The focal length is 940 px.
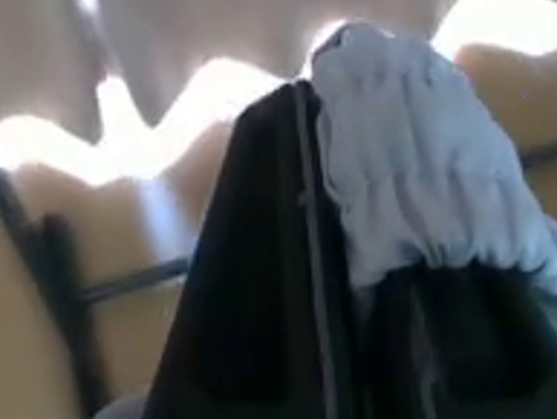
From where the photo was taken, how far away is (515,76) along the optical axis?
3.899 feet

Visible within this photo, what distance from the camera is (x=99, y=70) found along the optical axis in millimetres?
1031

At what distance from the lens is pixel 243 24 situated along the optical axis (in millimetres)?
1068

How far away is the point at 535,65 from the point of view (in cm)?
119.8

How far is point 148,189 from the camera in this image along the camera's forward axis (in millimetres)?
1124

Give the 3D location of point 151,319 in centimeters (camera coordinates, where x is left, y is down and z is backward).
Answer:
(13.9, 11.6, -102.8)

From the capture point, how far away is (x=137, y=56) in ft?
3.408

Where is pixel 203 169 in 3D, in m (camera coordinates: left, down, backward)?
(0.092, -0.052, -1.138)

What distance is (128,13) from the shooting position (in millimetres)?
989

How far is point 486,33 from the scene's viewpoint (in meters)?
1.215

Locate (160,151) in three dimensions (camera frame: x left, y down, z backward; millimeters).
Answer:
(145, -73, -1138)

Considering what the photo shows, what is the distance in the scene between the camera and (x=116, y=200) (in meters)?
1.115
